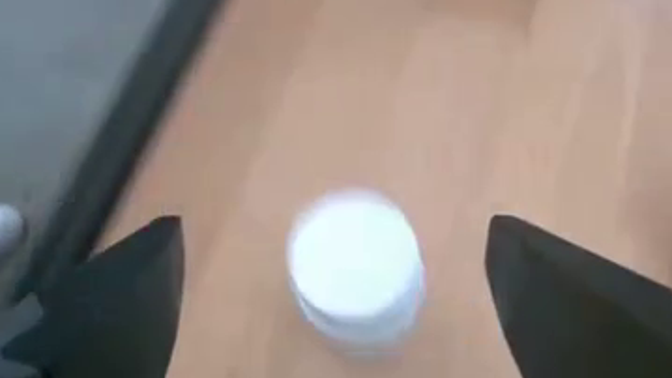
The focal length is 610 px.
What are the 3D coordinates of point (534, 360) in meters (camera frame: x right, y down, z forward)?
(0.029, 0.025, 0.094)

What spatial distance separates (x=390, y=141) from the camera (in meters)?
0.26

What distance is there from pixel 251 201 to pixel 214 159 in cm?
2.7

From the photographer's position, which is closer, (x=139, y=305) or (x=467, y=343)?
(x=139, y=305)

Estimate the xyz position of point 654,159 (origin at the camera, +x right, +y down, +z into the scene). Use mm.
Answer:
(121, -12, 241)

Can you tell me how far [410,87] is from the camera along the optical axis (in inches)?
10.39

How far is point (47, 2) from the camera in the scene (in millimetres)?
1300

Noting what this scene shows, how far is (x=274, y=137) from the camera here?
0.26 m

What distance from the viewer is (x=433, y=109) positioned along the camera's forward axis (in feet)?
0.85

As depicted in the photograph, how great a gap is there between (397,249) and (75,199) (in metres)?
0.16

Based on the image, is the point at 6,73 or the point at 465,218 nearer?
the point at 465,218

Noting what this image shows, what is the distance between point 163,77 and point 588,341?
0.24 metres

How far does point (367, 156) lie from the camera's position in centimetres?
25.4

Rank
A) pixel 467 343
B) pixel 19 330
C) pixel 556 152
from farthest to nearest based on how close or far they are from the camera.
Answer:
pixel 556 152, pixel 467 343, pixel 19 330

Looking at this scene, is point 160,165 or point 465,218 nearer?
point 465,218

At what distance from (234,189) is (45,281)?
88 millimetres

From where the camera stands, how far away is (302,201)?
25.0cm

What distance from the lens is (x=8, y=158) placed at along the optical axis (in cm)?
117.0

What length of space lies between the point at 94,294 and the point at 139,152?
0.21 metres

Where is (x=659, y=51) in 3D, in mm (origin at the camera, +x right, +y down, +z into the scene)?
(133, -57, 257)

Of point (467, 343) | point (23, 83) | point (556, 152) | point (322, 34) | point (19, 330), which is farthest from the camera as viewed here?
point (23, 83)

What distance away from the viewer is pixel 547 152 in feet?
0.81

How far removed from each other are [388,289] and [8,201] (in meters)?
1.18
